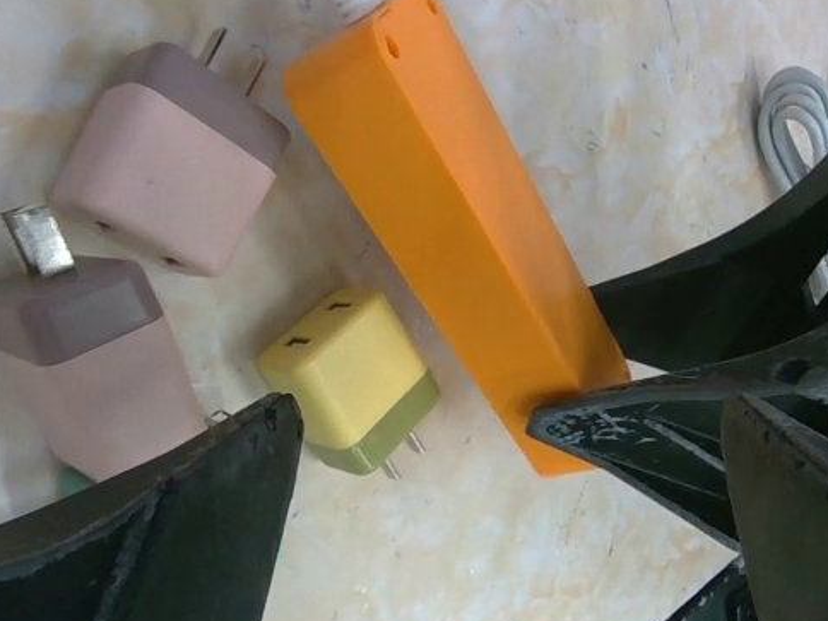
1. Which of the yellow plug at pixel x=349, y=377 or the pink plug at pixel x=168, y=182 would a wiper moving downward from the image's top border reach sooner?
The pink plug
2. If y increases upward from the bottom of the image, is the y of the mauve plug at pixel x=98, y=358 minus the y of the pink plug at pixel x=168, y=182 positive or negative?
Negative
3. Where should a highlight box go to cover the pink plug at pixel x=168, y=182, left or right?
Left
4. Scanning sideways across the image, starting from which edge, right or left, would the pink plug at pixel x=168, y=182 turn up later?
Right
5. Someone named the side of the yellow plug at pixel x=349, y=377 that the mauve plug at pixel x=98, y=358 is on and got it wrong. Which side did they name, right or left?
Right
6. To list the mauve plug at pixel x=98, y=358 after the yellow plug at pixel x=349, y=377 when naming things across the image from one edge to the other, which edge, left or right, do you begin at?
Right
